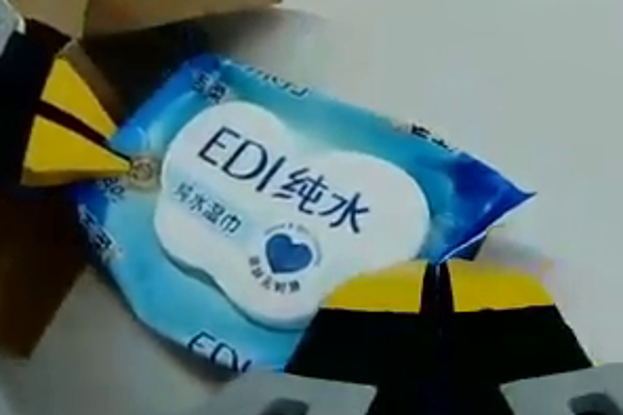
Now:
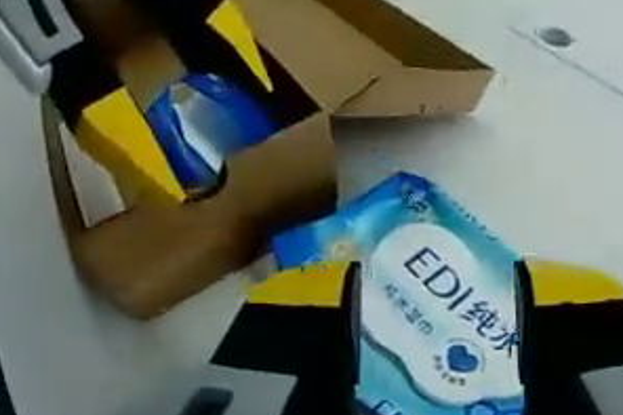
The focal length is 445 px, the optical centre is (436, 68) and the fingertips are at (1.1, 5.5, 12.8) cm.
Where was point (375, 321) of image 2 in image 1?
[173, 234]
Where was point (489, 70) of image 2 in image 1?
out of view
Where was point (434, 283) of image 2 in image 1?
[235, 165]
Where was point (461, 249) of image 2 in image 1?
[267, 118]
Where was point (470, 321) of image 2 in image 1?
[288, 198]
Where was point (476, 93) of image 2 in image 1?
out of view
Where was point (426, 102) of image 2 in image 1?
[211, 1]
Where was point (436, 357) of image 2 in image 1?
[253, 258]
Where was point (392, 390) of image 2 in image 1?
[208, 318]
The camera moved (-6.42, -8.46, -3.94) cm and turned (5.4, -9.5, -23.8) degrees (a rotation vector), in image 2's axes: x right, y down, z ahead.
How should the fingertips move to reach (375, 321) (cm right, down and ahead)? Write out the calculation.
Same point in image 1: (173, 234)
Lens distortion: too large to triangulate
Depth by eye ≈ 18.8 cm
Right of the camera ≈ -2.9 cm
Down from the camera ≈ 12.2 cm
Offset = (right, down, depth) − fingertips = (-2.9, 12.2, 18.8) − (1.1, 5.5, 12.8) = (-4.0, 6.7, 6.0) cm
If I closed now, would that point be between the fingertips? no
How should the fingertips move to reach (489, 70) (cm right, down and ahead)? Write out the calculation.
Same point in image 1: out of view, so can't triangulate
Depth by eye ≈ 33.6 cm
Right of the camera = (x − centre x) × depth / focal length = (489 − 436) × 33.6 / 445 = 4.0 cm
Down from the camera = (y − centre y) × depth / focal length = (70 − 68) × 33.6 / 445 = 0.2 cm
Offset = (right, down, depth) − fingertips = (4.0, 0.2, 33.6) − (1.1, 5.5, 12.8) = (2.9, -5.3, 20.8) cm
If I closed now, would that point be between the fingertips? no
